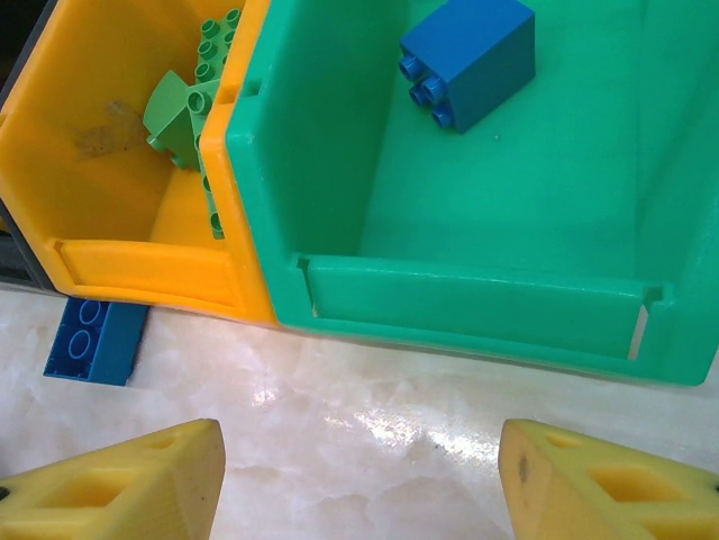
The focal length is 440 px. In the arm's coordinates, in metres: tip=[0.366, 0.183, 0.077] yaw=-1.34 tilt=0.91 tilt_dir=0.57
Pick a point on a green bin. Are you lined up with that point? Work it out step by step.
Green bin: pixel (472, 304)
Where the gripper would land if lowered straight down: (437, 447)
Gap right in the image ≈ 0.022 m
Gap up in the image ≈ 0.036 m
Image right, in the arm's axes = (cos(yaw), sin(yaw)) = (cos(-1.34), sin(-1.34)) = (0.229, -0.973)
Image up, in the arm's axes = (-sin(yaw), cos(yaw)) = (0.973, 0.229)
Move = gap right × image right + gap up × image up = 0.022 × (0.229, -0.973) + 0.036 × (0.973, 0.229) = (0.040, -0.013) m
Target = tip + move = (0.366, 0.183) + (0.040, -0.013) = (0.406, 0.170) m
Length of the move = √(0.040² + (-0.013)²) = 0.042 m
Lined up (within 0.02 m)? 0.042 ≥ 0.02, so no
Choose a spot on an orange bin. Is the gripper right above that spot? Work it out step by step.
Orange bin: pixel (146, 277)
Where the gripper would land if lowered straight down: (437, 447)
Gap right in the image ≈ -0.101 m
Gap up in the image ≈ 0.063 m
Image right, in the arm's axes = (cos(yaw), sin(yaw)) = (cos(-1.34), sin(-1.34)) = (0.229, -0.973)
Image up, in the arm's axes = (-sin(yaw), cos(yaw)) = (0.973, 0.229)
Move = gap right × image right + gap up × image up = -0.101 × (0.229, -0.973) + 0.063 × (0.973, 0.229) = (0.038, 0.113) m
Target = tip + move = (0.366, 0.183) + (0.038, 0.113) = (0.404, 0.296) m
Length of the move = √(0.038² + 0.113²) = 0.119 m
Lined up (within 0.02 m)? 0.119 ≥ 0.02, so no
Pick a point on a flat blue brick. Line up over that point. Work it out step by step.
Flat blue brick: pixel (97, 338)
Where the gripper would land if lowered straight down: (437, 447)
Gap right in the image ≈ -0.149 m
Gap up in the image ≈ 0.047 m
Image right, in the arm's axes = (cos(yaw), sin(yaw)) = (cos(-1.34), sin(-1.34)) = (0.229, -0.973)
Image up, in the arm's axes = (-sin(yaw), cos(yaw)) = (0.973, 0.229)
Move = gap right × image right + gap up × image up = -0.149 × (0.229, -0.973) + 0.047 × (0.973, 0.229) = (0.012, 0.156) m
Target = tip + move = (0.366, 0.183) + (0.012, 0.156) = (0.378, 0.339) m
Length of the move = √(0.012² + 0.156²) = 0.156 m
Lined up to begin with (within 0.02 m)? 0.156 ≥ 0.02, so no
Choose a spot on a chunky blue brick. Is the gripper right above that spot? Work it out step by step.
Chunky blue brick: pixel (466, 55)
Where the gripper would land if lowered straight down: (437, 447)
Gap right in the image ≈ 0.029 m
Gap up in the image ≈ 0.129 m
Image right, in the arm's axes = (cos(yaw), sin(yaw)) = (cos(-1.34), sin(-1.34)) = (0.229, -0.973)
Image up, in the arm's axes = (-sin(yaw), cos(yaw)) = (0.973, 0.229)
Move = gap right × image right + gap up × image up = 0.029 × (0.229, -0.973) + 0.129 × (0.973, 0.229) = (0.132, 0.001) m
Target = tip + move = (0.366, 0.183) + (0.132, 0.001) = (0.498, 0.184) m
Length of the move = √(0.132² + 0.001²) = 0.132 m
Lined up (within 0.02 m)? 0.132 ≥ 0.02, so no
